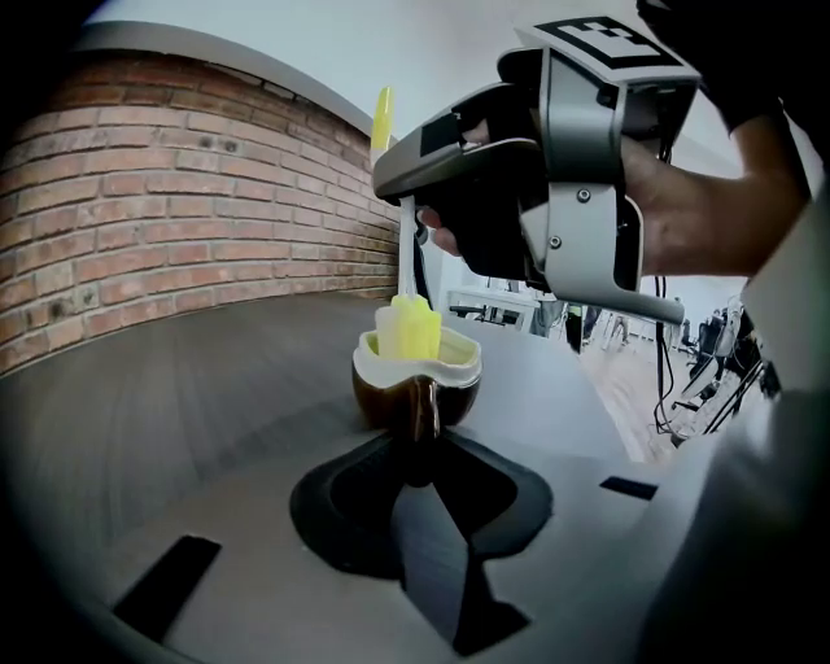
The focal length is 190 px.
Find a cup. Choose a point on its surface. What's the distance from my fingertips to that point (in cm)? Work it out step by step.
Where the fingertips would meet: at (429, 420), depth ≈ 11.0 cm
Cup: at (398, 402), depth ≈ 9.3 cm
Forward = object depth - fingertip depth = 9.3 - 11.0 = -1.7 cm
Right of the fingertips ≈ -1.7 cm
Down from the fingertips ≈ -1.8 cm
Total distance = √(forward² + right² + down²) = √((-1.7)² + (-1.7)² + (-1.8)²) = 3.0 cm
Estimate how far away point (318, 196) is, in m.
0.57
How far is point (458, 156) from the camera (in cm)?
8.5
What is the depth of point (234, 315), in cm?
35.2
